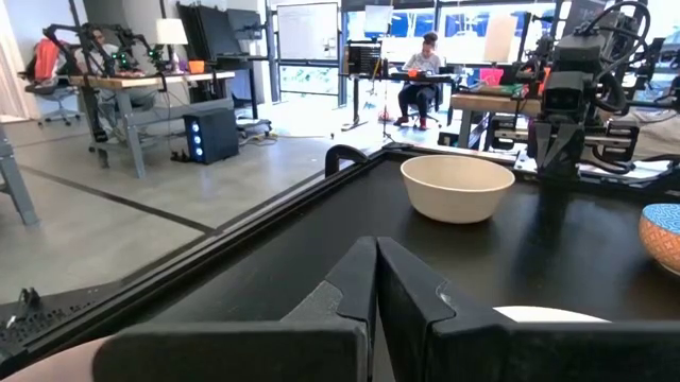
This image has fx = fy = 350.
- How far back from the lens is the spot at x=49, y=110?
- 4.974 m
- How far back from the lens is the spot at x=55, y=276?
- 1.845 m
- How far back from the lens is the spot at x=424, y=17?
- 4.246 m
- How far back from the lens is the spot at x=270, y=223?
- 0.506 m
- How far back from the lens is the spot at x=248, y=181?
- 3.156 m
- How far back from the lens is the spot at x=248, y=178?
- 3.246 m
